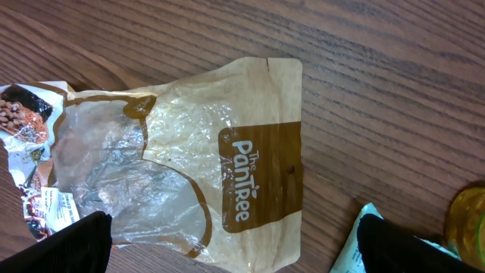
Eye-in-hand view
the pale green packet axial distance ahead of gripper = 4.9 cm
Wrist-cam up/down from the gripper's centerline toward the pale green packet = Down
